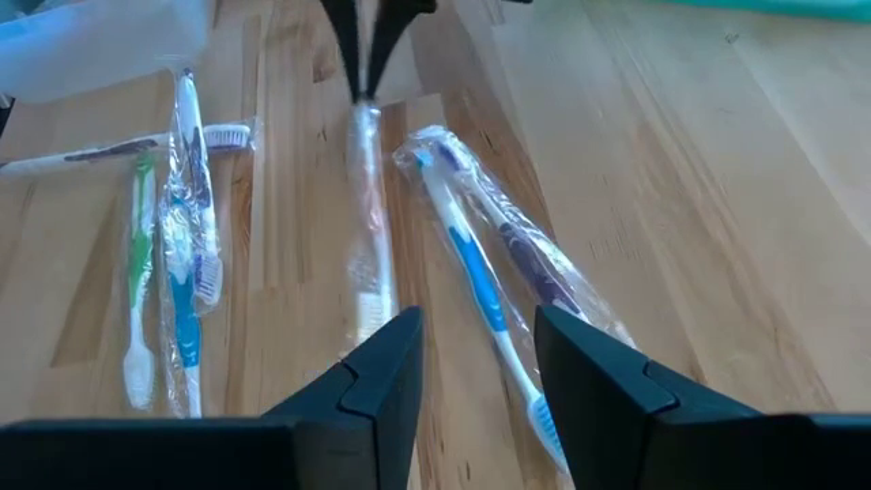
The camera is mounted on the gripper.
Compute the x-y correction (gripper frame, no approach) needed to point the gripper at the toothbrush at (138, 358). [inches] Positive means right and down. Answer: [-6.8, 3.2]
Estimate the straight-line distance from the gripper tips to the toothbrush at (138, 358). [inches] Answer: 8.5
